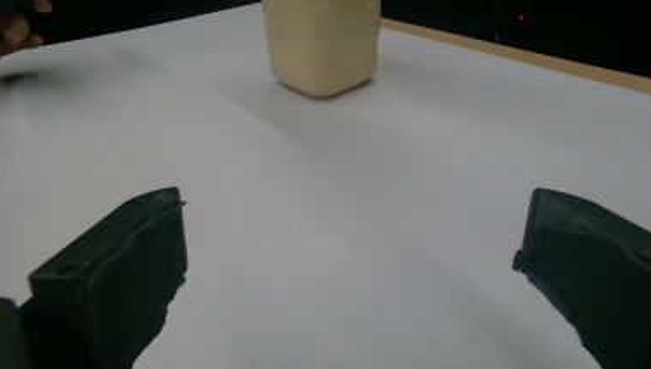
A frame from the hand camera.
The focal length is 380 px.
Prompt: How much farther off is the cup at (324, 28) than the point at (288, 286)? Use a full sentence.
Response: From the camera, the cup at (324, 28) is more distant than the point at (288, 286) by 11.9 cm.

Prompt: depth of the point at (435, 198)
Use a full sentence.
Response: The distance between the camera and the point at (435, 198) comes out to 21.5 cm.

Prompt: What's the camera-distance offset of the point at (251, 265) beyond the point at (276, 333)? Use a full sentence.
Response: Along the viewing axis, the point at (251, 265) lies beyond the point at (276, 333) by 2.9 cm.

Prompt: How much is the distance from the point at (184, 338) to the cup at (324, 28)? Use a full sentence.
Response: The estimated distance from the cup at (324, 28) to the point at (184, 338) is 23.7 cm.

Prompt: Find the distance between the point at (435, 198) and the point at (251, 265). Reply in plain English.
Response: Straight-line distance, the point at (435, 198) to the point at (251, 265): 10.8 cm.

